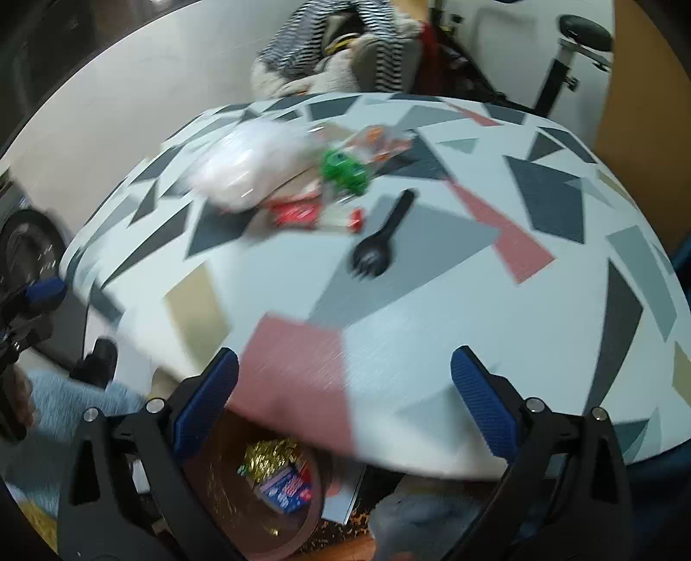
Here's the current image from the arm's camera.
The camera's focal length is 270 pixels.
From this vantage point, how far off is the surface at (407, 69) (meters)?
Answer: Roughly 0.640 m.
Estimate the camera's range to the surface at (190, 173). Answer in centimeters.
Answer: Roughly 21.0 cm.
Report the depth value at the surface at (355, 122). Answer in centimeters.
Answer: Roughly 35.4 cm.
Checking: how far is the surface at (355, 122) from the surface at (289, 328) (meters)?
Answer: Roughly 0.332 m.
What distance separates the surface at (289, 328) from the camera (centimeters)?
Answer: Roughly 16.2 cm.
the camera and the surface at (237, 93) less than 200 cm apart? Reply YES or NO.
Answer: YES.
